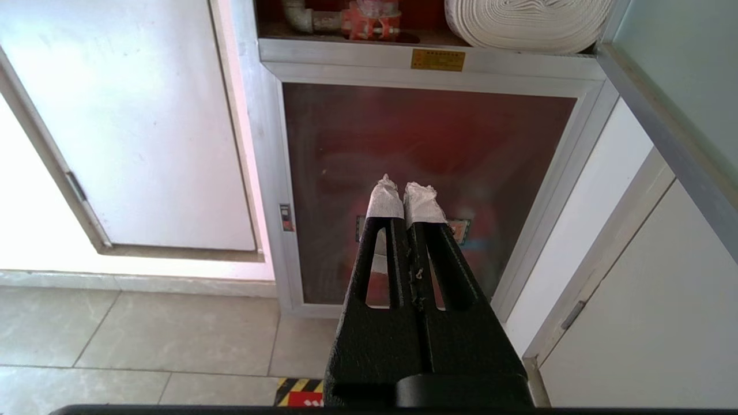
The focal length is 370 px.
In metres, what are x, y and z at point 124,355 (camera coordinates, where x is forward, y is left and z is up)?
(1.179, 0.798, -0.476)

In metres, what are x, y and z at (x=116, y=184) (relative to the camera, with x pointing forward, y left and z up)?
(1.105, 0.772, 0.070)

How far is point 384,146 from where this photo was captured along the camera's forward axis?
0.758 m

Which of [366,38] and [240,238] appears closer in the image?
[366,38]

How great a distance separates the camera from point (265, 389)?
44.31 inches

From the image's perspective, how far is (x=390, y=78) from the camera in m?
0.668

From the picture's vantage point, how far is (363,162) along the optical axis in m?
0.785

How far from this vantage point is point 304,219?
89.0 cm

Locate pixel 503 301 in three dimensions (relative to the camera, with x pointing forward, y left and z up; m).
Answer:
(1.083, -0.383, -0.275)

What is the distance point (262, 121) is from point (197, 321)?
89.2 cm

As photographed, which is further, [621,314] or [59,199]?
[59,199]

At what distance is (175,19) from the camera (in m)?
0.816

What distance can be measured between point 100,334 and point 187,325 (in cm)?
27.3

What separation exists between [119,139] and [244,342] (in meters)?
0.734

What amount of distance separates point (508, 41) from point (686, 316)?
0.514 m

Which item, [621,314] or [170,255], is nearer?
[621,314]

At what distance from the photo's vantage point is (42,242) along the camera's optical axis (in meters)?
1.224

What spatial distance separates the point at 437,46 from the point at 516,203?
404 mm

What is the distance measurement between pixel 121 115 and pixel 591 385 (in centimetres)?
128.5

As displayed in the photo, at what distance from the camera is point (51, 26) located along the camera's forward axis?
0.826m

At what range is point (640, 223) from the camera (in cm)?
63.3
